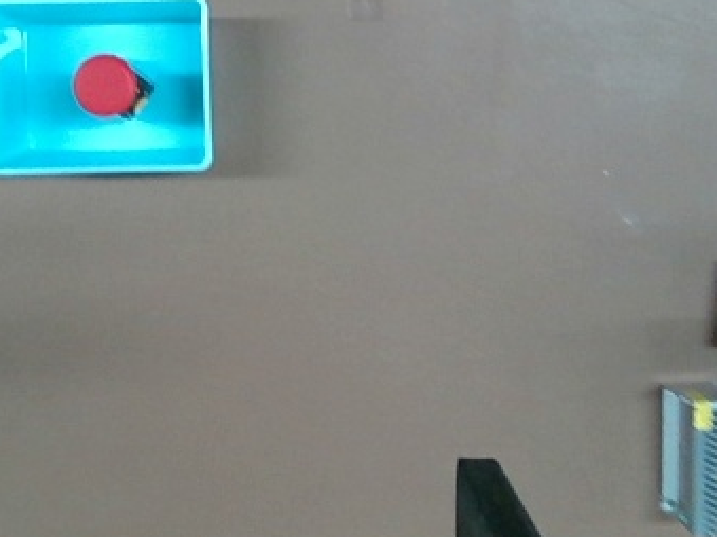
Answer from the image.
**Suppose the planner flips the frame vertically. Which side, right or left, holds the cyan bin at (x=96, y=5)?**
left

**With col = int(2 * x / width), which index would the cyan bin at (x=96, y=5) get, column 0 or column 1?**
column 0

